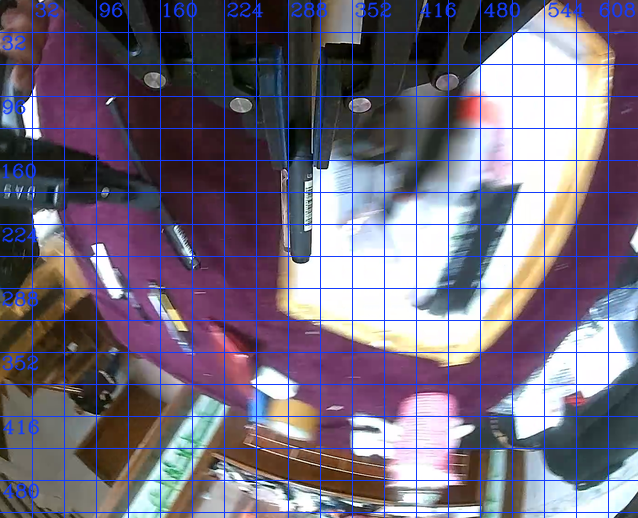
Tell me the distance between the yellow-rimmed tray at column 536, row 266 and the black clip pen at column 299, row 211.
approximately 0.179m

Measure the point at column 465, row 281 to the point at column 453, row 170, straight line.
approximately 0.095m

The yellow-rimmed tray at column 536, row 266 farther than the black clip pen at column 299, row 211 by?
approximately 0.035m

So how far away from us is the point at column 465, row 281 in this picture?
approximately 0.217m

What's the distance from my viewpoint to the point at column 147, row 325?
approximately 0.503m

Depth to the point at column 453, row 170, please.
approximately 0.174m

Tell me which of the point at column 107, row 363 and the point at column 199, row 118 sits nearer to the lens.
the point at column 199, row 118

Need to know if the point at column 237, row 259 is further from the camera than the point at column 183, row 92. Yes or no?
yes

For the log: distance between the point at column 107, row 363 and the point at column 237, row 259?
approximately 3.376m

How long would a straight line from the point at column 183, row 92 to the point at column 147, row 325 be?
approximately 0.480m

